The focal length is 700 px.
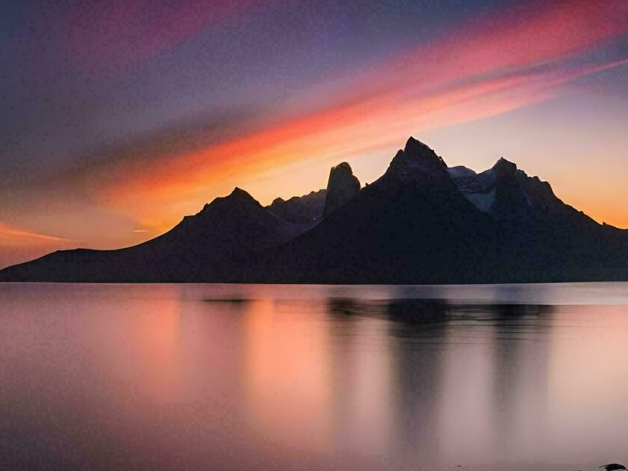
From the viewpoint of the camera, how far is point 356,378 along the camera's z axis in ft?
140

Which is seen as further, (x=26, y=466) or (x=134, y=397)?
(x=134, y=397)

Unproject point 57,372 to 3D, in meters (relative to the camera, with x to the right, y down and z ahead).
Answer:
(-17.74, 9.51, 48.30)

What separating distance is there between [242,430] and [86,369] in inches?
1025

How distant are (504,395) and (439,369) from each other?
1033 cm

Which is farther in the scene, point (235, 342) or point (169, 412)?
point (235, 342)

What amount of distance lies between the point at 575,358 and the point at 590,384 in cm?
1342

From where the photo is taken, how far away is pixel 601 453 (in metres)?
23.0

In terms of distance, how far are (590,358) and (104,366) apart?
35818 millimetres

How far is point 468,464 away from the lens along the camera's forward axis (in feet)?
72.0

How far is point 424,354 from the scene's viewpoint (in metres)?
55.8

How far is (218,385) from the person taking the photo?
4213 centimetres

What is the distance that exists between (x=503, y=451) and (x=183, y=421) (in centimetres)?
1391

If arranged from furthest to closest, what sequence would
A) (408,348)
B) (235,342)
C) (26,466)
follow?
1. (235,342)
2. (408,348)
3. (26,466)

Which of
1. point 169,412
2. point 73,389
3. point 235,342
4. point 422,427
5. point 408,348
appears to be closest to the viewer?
point 422,427

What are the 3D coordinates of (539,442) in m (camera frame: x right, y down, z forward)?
(7.91, 7.29, 25.19)

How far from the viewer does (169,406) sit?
35.1 meters

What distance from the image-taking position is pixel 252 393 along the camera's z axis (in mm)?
38879

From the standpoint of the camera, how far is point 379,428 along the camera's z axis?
28.1m

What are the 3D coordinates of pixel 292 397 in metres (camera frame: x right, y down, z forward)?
(-1.15, 8.53, 37.16)

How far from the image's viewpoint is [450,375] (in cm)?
4359

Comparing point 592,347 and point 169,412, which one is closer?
point 169,412

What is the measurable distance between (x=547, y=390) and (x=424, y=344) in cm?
2766
